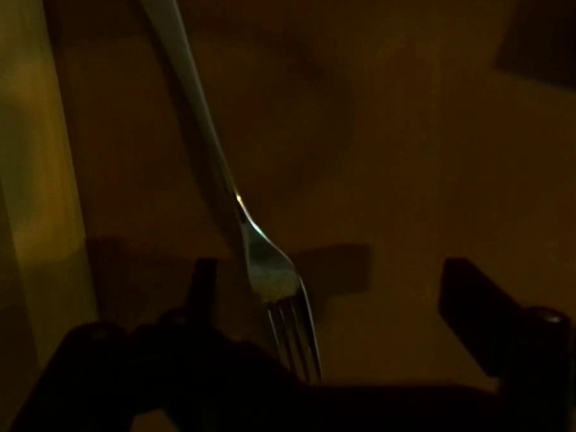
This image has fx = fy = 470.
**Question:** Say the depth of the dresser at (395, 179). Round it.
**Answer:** 19 cm.

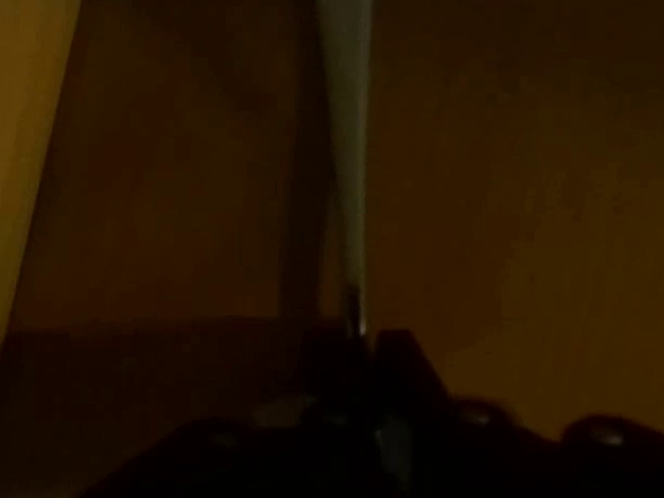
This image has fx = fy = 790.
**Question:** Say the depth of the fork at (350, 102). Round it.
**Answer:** 18 cm.

